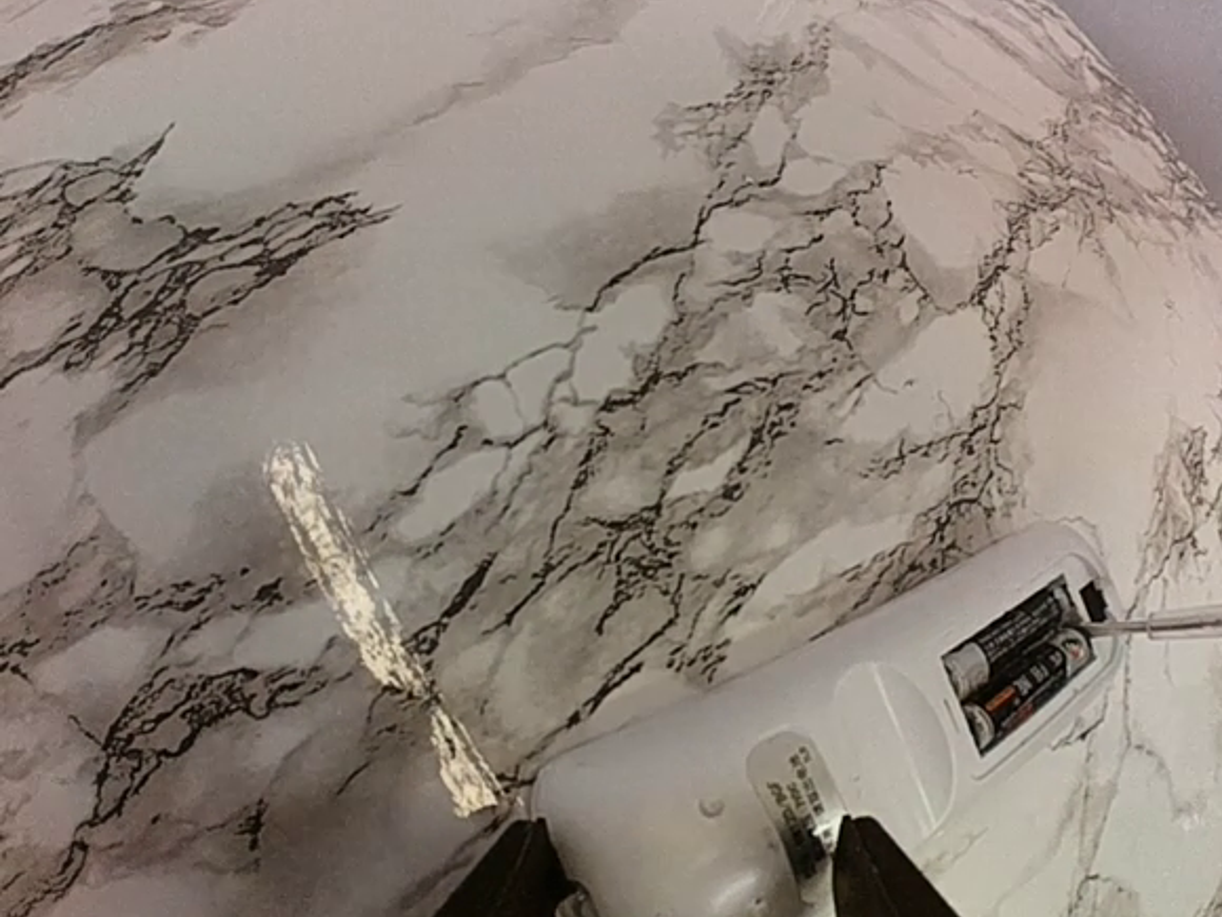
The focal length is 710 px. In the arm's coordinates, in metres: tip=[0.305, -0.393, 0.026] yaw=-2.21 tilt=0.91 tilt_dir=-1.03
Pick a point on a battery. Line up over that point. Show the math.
Battery: pixel (1014, 696)
Going straight down, the gripper lands at: (694, 854)
Offset right in the picture ≈ 0.068 m
Offset up in the picture ≈ 0.022 m
Picture right, in the arm's axes = (cos(yaw), sin(yaw)) = (cos(-2.21), sin(-2.21)) = (-0.597, -0.803)
Picture up, in the arm's axes = (-sin(yaw), cos(yaw)) = (0.803, -0.597)
Move = offset right × picture right + offset up × picture up = 0.068 × (-0.597, -0.803) + 0.022 × (0.803, -0.597) = (-0.023, -0.068) m
Target = tip + move = (0.305, -0.393) + (-0.023, -0.068) = (0.282, -0.461) m
Distance to move = √((-0.023)² + (-0.068)²) = 0.072 m
Lined up before the move (within 0.02 m)? 0.072 ≥ 0.02, so no
